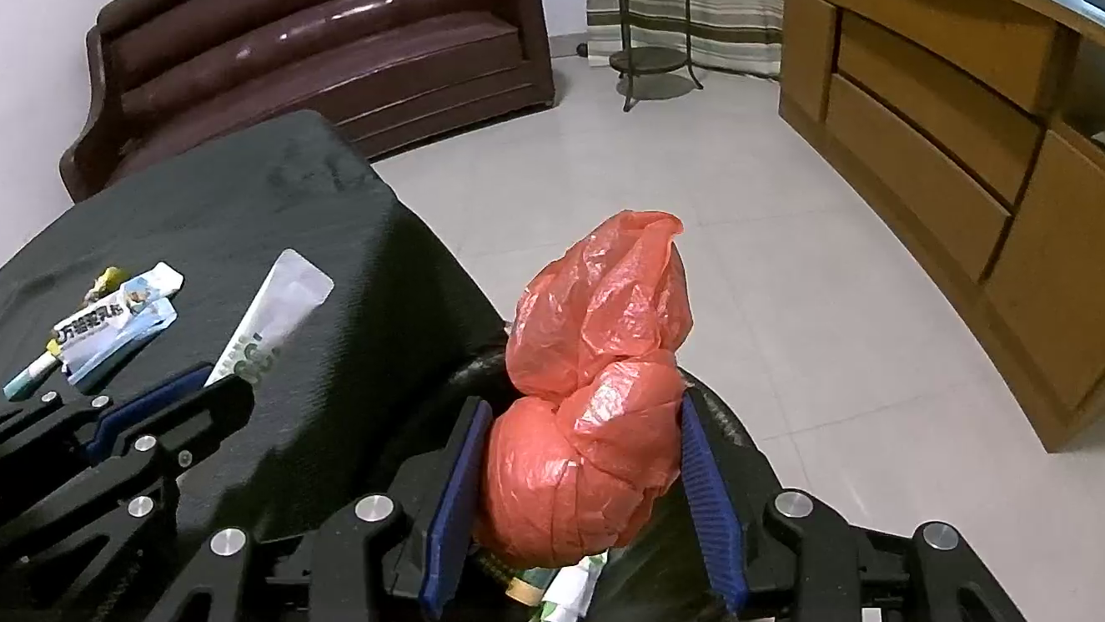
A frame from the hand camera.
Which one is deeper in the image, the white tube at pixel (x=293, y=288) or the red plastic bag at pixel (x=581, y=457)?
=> The white tube.
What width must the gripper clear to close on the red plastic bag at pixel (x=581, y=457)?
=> ~4.0 cm.
